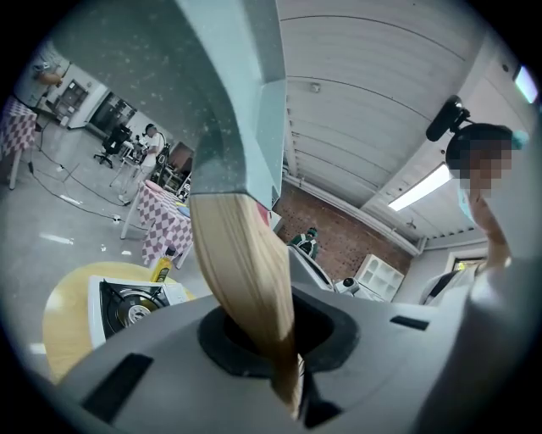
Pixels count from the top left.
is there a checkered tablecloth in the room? yes, there is
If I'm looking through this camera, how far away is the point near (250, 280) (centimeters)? 5.7 centimetres
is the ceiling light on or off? it's on
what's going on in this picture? a fisheye view from a gripper shows a brush with pale bristles up close, in a workshop-like room with checkered tables, a portable stove and a few people.
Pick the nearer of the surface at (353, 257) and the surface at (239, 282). the surface at (239, 282)
